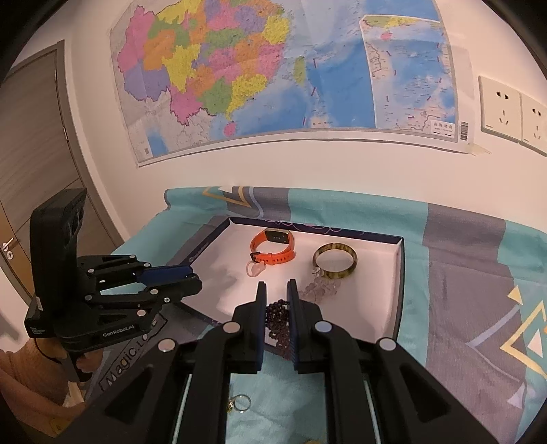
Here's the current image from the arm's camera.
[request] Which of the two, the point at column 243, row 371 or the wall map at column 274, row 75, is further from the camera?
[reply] Looks like the wall map at column 274, row 75.
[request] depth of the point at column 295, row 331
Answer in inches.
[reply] Roughly 2.9 inches.
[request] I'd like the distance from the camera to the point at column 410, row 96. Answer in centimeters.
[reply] It's about 20.1 centimeters away.
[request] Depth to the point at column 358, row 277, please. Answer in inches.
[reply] I'd say 9.9 inches.
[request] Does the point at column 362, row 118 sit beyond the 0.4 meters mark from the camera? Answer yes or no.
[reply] no
